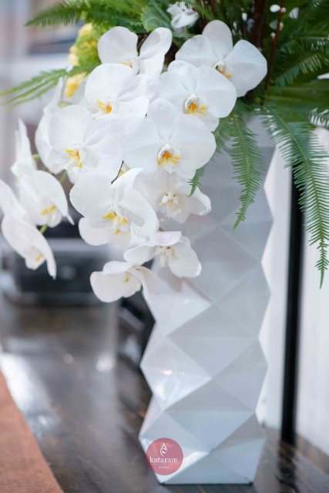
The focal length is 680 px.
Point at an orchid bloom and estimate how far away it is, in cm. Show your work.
Position in the image: (45, 131)
Edges: (45, 166), (61, 78)
Size in pixels = sqrt((61 - 45)^2 + (166 - 78)^2) = 89 px
Real size: about 10.5 cm
Distance from the camera = focal length * real size / size in pixels = 680 * 10.5 / 89 = 80.2 cm
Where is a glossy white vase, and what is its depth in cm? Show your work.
Position in the image: (213, 340)
Edges: (198, 482), (256, 125)
Size in pixels = sqrt((256 - 198)^2 + (482 - 125)^2) = 362 px
Real size: about 43.1 cm
Distance from the camera = focal length * real size / size in pixels = 680 * 43.1 / 362 = 81.0 cm
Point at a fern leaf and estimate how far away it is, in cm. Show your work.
Position in the image: (245, 163)
Edges: (236, 112), (243, 220)
Size in pixels = sqrt((243 - 236)^2 + (220 - 112)^2) = 108 px
Real size: about 11.3 cm
Distance from the camera = focal length * real size / size in pixels = 680 * 11.3 / 108 = 71.1 cm
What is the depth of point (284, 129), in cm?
72.9
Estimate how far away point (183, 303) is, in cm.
80.6
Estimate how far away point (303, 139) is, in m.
0.73
